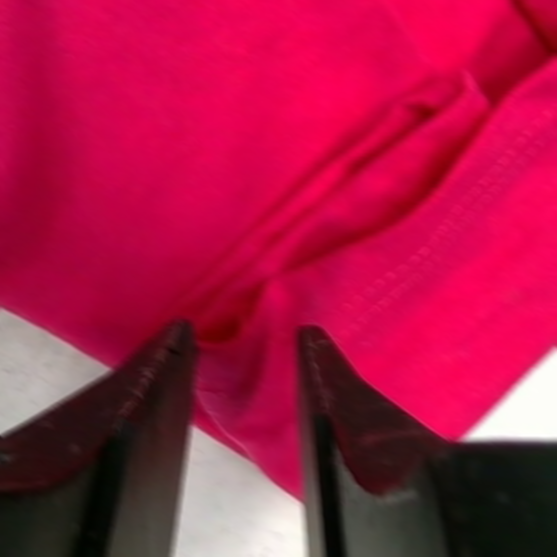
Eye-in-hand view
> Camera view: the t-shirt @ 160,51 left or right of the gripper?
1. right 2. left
2. left
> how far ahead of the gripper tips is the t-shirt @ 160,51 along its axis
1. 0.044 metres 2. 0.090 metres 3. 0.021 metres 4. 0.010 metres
1. 0.044 metres
